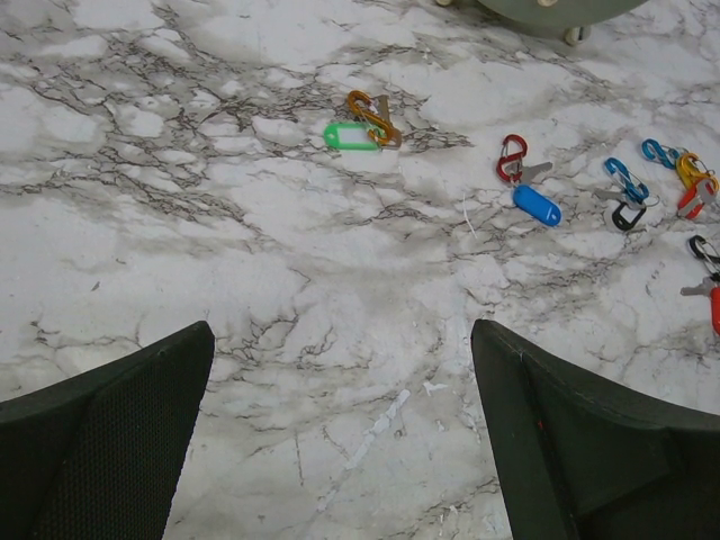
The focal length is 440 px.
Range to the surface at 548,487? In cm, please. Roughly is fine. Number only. 9
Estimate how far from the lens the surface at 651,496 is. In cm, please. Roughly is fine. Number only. 6
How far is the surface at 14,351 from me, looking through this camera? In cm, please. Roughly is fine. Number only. 24
